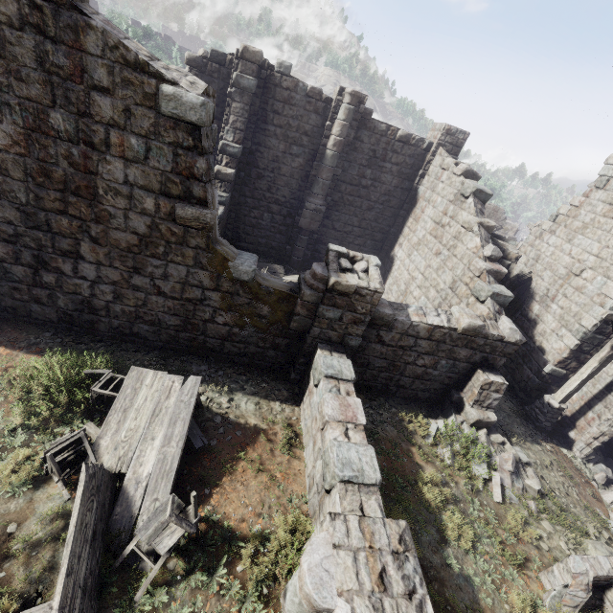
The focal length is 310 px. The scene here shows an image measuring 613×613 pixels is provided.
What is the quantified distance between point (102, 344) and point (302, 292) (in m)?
5.17

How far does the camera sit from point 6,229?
20.5ft

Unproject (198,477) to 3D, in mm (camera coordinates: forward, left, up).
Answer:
(5578, 1961, -3112)

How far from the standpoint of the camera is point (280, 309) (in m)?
7.61

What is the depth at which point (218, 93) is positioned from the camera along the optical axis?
12.9m

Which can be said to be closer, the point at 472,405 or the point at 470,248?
the point at 472,405

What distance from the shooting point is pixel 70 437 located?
196 inches

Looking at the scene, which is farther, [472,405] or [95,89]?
[472,405]

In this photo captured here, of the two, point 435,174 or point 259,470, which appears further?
point 435,174

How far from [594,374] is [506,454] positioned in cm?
444

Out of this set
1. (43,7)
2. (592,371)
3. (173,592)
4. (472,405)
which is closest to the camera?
(173,592)

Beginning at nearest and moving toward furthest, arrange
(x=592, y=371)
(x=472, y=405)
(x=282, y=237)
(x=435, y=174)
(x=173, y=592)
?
(x=173, y=592), (x=472, y=405), (x=592, y=371), (x=435, y=174), (x=282, y=237)

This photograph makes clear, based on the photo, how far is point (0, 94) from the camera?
200 inches

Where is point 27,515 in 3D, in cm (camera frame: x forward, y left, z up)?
(440, 401, -300)

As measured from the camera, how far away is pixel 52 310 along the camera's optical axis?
7.33m

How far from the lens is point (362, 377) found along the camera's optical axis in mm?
9086

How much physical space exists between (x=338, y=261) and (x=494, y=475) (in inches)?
257

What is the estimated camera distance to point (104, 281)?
700 cm

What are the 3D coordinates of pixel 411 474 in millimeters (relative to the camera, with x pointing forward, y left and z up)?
(7203, -2465, -3950)

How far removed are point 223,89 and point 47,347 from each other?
1182 cm

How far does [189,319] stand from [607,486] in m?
14.7

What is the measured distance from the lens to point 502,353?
8.80m

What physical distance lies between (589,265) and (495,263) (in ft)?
14.3
